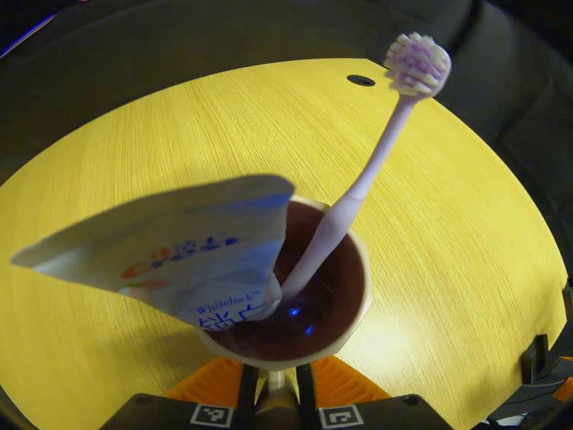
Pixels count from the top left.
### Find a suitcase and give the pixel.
not in view

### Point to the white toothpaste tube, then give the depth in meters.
column 175, row 252, 0.05 metres

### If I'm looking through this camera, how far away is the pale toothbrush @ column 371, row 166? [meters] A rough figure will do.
0.08 metres

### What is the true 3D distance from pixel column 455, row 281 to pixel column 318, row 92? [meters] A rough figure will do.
0.35 metres

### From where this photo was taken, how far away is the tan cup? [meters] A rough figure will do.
0.09 metres

